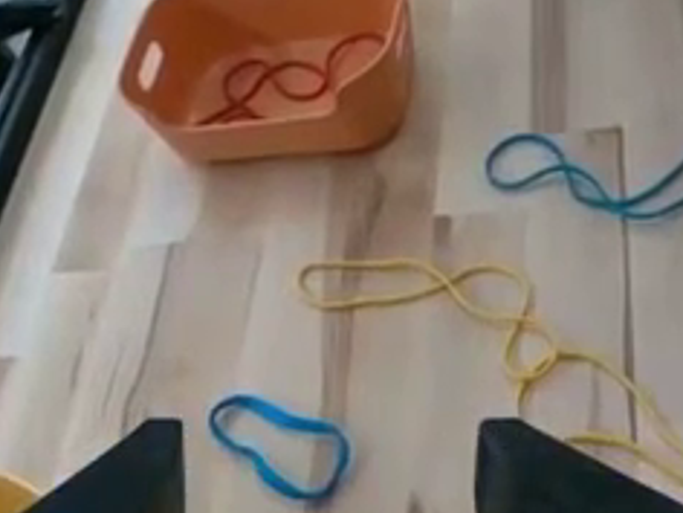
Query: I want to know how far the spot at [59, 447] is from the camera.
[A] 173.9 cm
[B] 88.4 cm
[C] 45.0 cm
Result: C
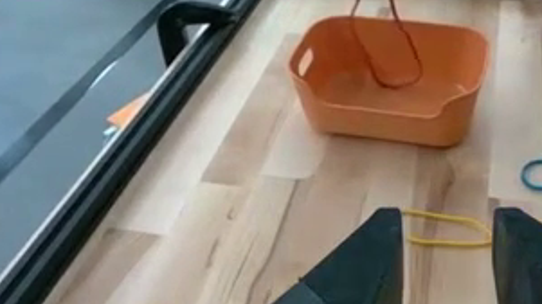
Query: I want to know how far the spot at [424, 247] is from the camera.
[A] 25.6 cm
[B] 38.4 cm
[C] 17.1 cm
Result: B
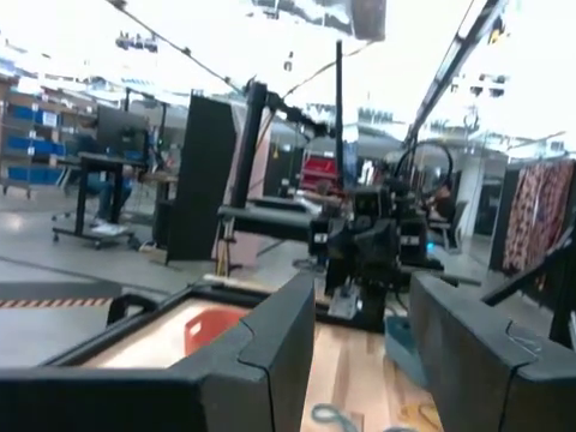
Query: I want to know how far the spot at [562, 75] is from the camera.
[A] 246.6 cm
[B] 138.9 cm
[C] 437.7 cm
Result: C
